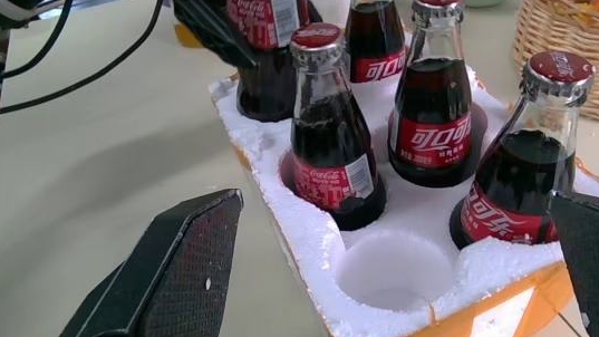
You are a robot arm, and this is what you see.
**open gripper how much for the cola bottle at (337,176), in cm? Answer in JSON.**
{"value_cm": 4.3}

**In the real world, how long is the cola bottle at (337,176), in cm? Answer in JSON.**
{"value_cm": 12.1}

